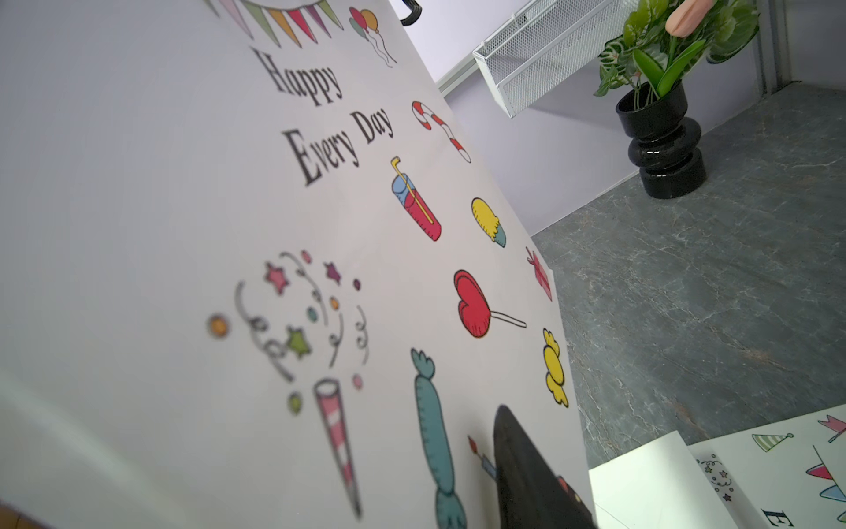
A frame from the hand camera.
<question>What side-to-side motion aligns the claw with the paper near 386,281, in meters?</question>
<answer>0.013m left</answer>
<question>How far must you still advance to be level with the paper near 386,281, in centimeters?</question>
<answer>1.6cm</answer>
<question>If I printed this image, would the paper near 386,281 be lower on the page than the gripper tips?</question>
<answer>no</answer>
